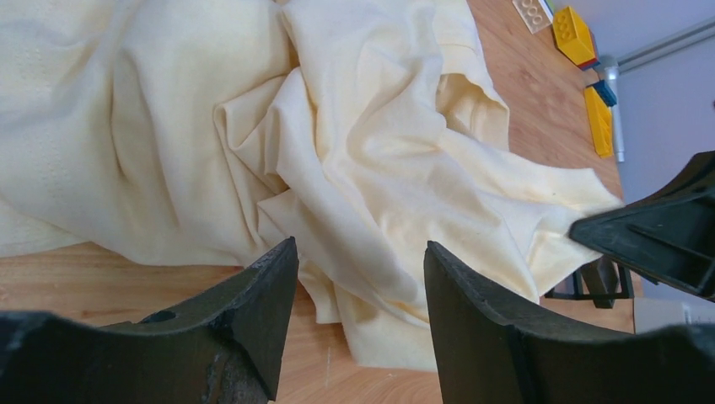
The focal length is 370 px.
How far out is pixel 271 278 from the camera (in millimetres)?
104

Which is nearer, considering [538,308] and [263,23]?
[538,308]

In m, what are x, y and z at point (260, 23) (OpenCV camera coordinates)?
(-0.046, -0.080, 0.159)

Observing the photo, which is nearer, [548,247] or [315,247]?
[315,247]

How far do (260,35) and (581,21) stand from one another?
0.712 meters

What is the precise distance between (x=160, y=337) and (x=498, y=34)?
1.801ft

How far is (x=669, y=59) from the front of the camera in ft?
2.440

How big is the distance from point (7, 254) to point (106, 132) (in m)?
0.060

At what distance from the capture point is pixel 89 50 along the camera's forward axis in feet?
0.496

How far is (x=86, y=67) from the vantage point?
0.472 ft

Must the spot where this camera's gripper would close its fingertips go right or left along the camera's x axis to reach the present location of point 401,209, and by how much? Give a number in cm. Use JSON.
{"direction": "right", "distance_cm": 2.0}

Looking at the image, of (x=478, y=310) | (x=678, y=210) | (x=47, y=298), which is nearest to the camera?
(x=478, y=310)

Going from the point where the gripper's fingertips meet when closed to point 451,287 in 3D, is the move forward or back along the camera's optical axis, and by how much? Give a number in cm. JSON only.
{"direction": "back", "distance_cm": 4.5}

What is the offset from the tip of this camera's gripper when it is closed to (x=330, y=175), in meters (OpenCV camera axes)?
(-0.014, -0.031, 0.017)

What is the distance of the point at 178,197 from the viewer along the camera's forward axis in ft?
0.486

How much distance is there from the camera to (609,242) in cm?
24.8

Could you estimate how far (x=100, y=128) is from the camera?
14.5 cm

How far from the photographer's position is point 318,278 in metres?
0.203

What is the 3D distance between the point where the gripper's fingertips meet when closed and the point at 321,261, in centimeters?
2.1

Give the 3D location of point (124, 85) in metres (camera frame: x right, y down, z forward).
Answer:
(-0.093, -0.047, 0.140)

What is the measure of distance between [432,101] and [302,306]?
0.141m

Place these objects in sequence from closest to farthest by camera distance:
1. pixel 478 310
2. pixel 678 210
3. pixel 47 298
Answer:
pixel 478 310
pixel 47 298
pixel 678 210

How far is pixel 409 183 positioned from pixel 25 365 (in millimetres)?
166

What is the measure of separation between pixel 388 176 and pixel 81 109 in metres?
0.131

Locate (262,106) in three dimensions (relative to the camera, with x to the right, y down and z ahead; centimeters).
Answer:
(-4.5, -4.4, 16.3)

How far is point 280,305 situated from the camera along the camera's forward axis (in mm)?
117

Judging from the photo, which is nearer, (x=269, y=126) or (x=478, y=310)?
(x=478, y=310)
